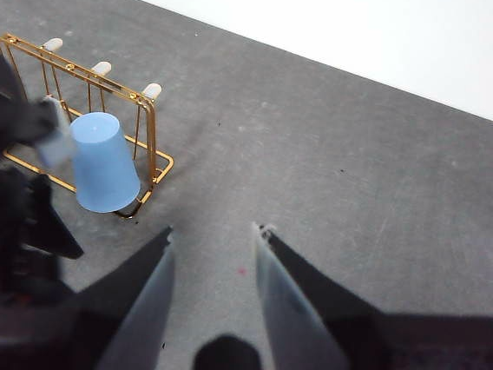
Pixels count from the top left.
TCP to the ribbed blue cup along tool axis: 0.302 m.
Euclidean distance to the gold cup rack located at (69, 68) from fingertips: 0.401 m.
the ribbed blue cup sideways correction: 0.134 m to the left.
